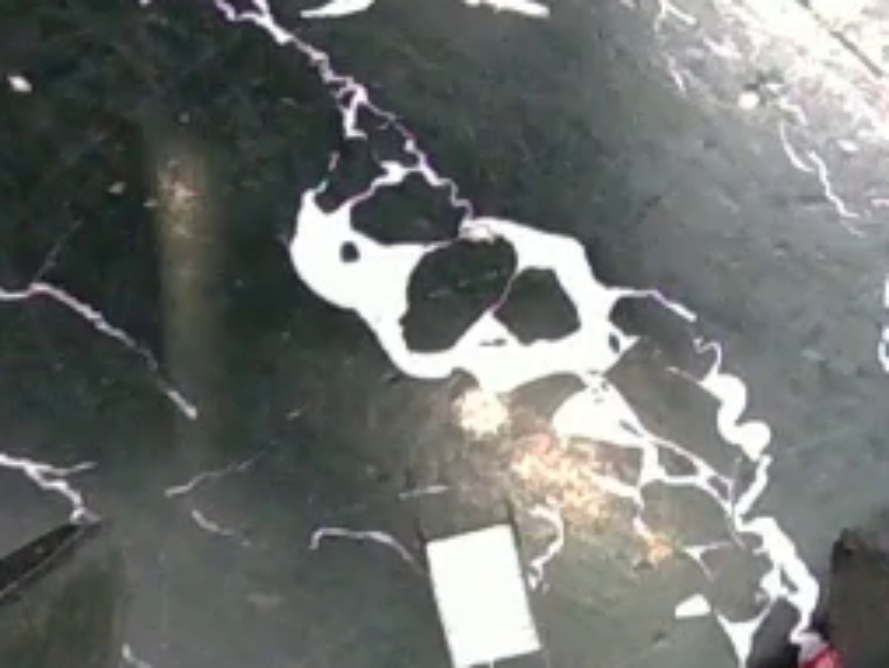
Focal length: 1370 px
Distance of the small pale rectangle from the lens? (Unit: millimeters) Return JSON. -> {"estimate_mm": 184}
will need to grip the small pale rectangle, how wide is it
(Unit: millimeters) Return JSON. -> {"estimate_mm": 12}
